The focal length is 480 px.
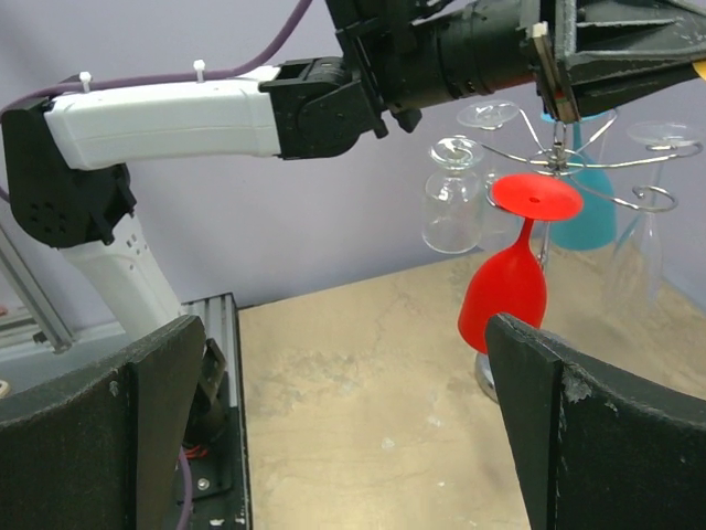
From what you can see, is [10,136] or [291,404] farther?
[291,404]

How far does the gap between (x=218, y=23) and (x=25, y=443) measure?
0.689 metres

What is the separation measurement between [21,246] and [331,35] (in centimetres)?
58.2

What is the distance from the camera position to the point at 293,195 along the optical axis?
0.812 meters

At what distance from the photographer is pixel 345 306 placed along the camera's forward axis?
0.837 m

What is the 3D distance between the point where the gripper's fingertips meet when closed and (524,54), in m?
0.205

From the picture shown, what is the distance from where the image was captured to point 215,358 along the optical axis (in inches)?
23.51

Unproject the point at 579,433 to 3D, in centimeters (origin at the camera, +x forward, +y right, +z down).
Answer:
(9.0, 4.3, 3.2)

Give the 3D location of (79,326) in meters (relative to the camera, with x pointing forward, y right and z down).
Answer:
(0.856, -0.495, 0.111)

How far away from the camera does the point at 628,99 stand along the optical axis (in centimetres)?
27.5

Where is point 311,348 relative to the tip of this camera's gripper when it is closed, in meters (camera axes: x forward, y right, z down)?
(0.618, -0.064, 0.116)

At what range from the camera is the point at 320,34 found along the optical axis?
68.1 cm

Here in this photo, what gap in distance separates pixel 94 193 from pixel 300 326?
451 mm

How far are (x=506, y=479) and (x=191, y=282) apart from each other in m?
0.605

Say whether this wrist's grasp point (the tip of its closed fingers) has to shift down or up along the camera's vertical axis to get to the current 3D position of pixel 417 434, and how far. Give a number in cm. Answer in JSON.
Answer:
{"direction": "down", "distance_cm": 20.3}

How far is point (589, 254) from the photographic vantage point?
2.866 ft

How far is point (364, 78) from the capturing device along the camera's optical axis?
32.9 centimetres

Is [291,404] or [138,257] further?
[291,404]

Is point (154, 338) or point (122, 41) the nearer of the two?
point (154, 338)

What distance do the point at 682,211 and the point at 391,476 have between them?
2.010 feet

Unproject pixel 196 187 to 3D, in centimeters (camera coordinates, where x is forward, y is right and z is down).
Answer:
(76.4, -25.0, -12.4)

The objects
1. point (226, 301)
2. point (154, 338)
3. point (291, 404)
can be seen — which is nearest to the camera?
point (154, 338)

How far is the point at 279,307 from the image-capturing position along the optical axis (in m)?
0.859

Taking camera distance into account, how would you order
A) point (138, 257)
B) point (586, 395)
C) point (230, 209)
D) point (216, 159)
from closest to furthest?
point (586, 395) < point (138, 257) < point (216, 159) < point (230, 209)

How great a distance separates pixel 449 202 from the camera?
1.668ft

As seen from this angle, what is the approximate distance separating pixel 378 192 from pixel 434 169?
10.5 centimetres

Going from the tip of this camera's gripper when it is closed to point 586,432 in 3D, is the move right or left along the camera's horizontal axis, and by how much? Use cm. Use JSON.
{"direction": "right", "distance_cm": 4.6}
